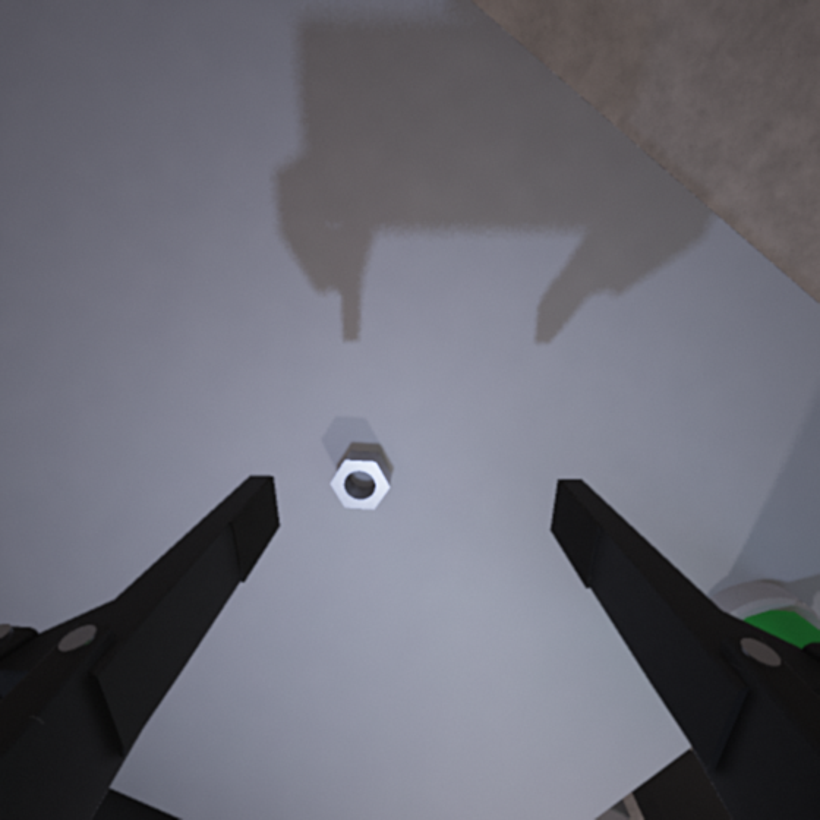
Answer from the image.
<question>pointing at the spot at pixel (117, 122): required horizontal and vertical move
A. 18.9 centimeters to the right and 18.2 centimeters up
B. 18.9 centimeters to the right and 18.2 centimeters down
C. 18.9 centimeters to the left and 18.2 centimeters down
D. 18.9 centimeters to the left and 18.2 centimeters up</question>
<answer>D</answer>
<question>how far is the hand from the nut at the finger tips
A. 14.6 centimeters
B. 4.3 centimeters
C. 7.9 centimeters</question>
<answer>A</answer>
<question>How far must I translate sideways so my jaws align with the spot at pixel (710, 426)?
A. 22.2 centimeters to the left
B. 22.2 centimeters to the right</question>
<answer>B</answer>
